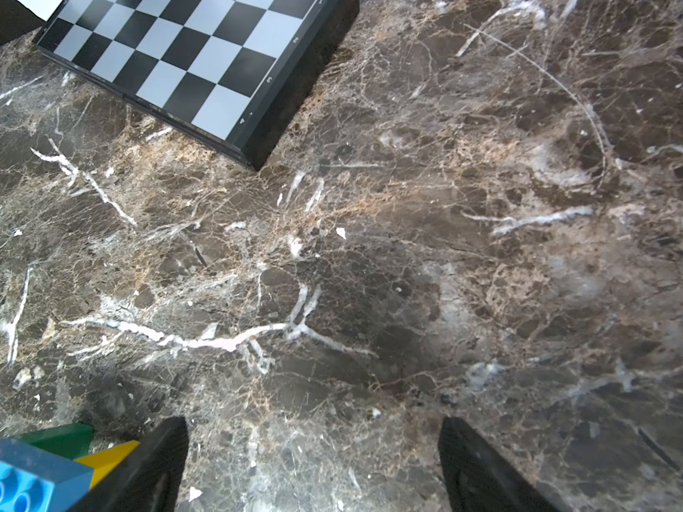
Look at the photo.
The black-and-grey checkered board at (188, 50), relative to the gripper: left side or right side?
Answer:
Left
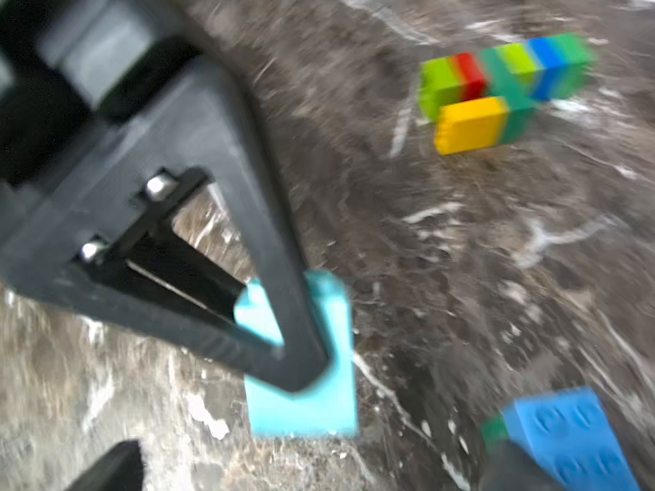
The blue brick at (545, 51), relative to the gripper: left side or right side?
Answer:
Right
